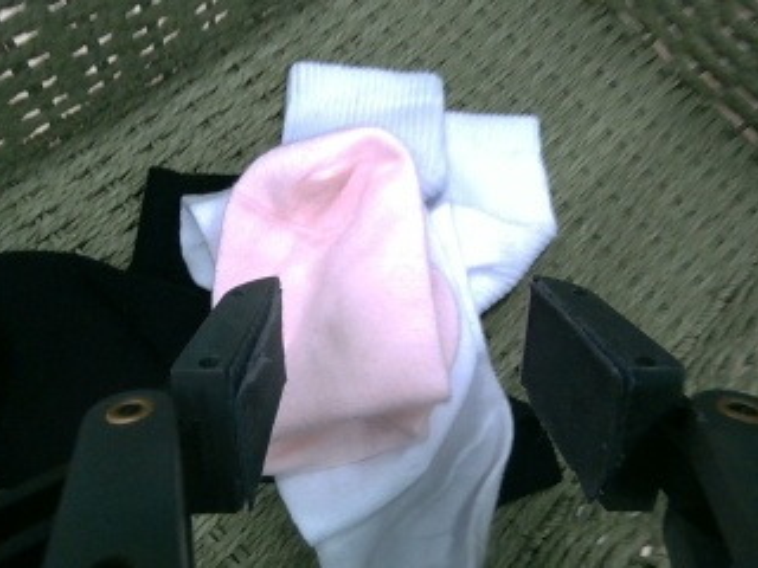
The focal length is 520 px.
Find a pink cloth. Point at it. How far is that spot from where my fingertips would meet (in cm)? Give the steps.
Where the fingertips would meet: pixel (399, 318), depth: about 11.4 cm
Pink cloth: pixel (325, 211), depth: about 17.5 cm
Ahead = object depth - fingertip depth = 17.5 - 11.4 = 6.1 cm
Right of the fingertips: about -2.0 cm
Down from the fingertips: about -3.2 cm
Distance = sqrt(ahead^2 + right^2 + down^2) = sqrt(6.1^2 + (-2.0)^2 + (-3.2)^2) = 7.2 cm
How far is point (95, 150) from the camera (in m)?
0.210
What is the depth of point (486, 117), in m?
0.235
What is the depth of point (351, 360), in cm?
13.6
